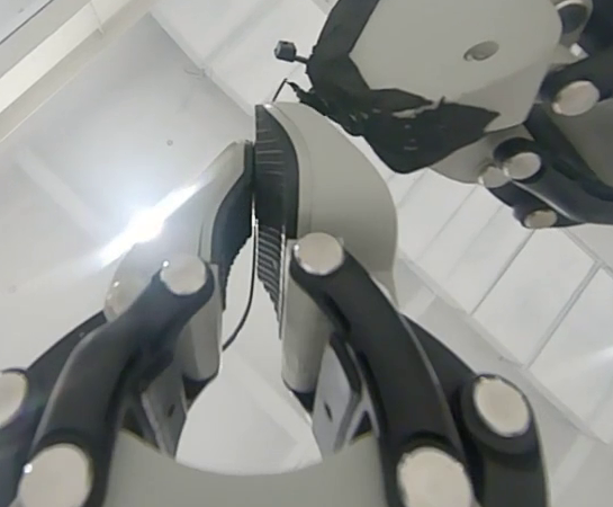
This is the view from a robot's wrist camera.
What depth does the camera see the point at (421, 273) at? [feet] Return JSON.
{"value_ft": 10.7}

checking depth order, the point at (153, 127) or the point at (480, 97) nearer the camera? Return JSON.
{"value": "point at (480, 97)"}

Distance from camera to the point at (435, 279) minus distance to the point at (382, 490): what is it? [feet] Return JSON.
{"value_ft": 10.5}

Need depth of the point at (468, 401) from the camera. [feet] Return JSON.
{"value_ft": 0.3}

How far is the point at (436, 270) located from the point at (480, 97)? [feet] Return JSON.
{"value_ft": 10.5}

